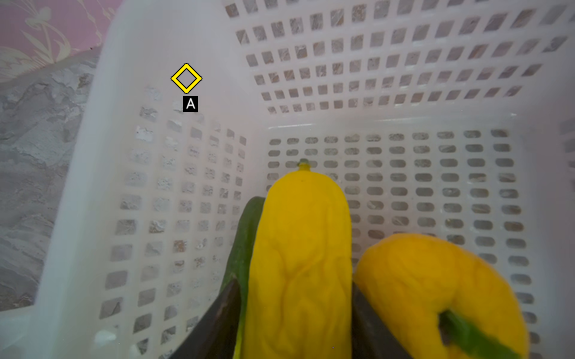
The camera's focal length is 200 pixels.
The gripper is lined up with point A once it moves 2.1 inches left and 3.2 inches up.
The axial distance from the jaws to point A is 2.4 inches.
